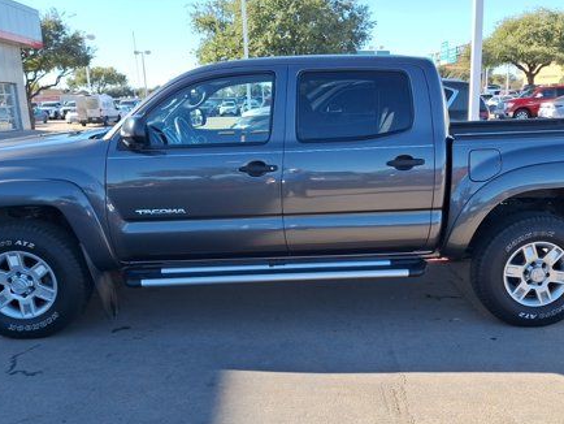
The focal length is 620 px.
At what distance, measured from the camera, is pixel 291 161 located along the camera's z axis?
444cm

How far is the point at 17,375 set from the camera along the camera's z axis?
13.5 feet

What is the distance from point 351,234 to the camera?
15.0 feet

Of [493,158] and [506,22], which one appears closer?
[493,158]

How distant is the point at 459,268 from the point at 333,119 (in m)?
2.52

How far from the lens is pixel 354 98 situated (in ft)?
15.2

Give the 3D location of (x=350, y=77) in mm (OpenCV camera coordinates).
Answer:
(510, -997, 4660)

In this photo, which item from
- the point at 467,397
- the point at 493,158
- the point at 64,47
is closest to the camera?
the point at 467,397

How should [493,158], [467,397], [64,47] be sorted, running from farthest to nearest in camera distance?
1. [64,47]
2. [493,158]
3. [467,397]

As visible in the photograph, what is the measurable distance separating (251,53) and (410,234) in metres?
23.9

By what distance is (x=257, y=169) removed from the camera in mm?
4430

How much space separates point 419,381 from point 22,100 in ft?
114

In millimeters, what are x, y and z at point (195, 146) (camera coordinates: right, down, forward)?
(-619, -469, 4547)

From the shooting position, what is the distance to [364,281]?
5840mm

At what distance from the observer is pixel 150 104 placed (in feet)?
14.8

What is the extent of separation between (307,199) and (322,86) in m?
0.86

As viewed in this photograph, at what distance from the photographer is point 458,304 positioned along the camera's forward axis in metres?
5.14

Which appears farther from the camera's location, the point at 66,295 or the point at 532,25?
the point at 532,25

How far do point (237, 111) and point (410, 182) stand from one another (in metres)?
1.40

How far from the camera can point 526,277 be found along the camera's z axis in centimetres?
457

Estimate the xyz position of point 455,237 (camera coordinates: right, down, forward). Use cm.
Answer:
(129, 19, 456)

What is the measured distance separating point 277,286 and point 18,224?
2.26 m
